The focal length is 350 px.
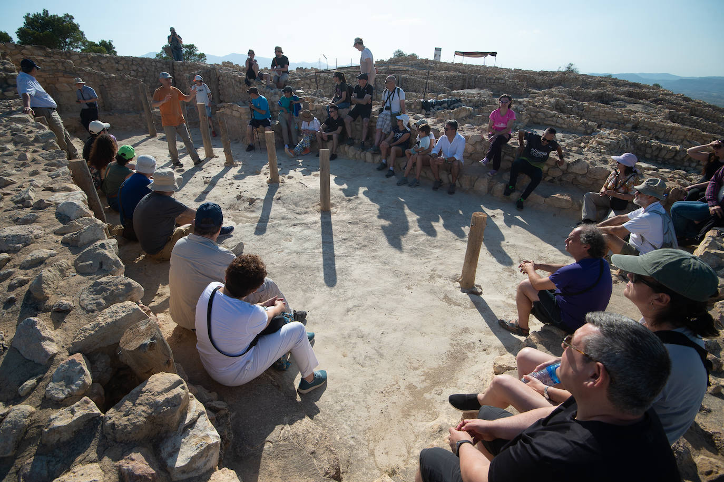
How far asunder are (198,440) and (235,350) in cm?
78

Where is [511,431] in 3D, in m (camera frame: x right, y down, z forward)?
(0.90, 1.14, 2.10)

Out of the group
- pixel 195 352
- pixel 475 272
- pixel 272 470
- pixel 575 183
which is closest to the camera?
pixel 272 470

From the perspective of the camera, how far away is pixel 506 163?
28.0 feet

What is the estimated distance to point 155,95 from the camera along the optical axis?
8.56 m

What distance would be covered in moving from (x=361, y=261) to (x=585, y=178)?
17.9 ft

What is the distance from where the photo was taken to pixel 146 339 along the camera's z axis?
2223mm

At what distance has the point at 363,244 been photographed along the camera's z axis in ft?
20.2

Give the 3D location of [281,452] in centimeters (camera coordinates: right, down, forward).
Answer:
(-57, 149, 246)

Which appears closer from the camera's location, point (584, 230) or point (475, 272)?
point (584, 230)

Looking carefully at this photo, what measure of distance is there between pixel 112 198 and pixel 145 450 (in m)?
4.99

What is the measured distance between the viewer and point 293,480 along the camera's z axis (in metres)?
2.30

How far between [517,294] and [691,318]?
1896 millimetres

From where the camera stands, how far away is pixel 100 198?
691 cm

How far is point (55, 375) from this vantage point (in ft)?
6.93

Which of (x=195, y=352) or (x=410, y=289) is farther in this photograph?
(x=410, y=289)

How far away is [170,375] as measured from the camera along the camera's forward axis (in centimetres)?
217

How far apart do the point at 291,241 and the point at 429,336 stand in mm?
3063

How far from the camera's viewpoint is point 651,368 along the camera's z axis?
1453mm

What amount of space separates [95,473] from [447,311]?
151 inches

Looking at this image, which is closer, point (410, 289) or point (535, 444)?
point (535, 444)

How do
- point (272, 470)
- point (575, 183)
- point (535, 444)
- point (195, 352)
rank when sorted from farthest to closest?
point (575, 183), point (195, 352), point (272, 470), point (535, 444)

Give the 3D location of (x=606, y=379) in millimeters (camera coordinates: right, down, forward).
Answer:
(1044, 593, 1490)
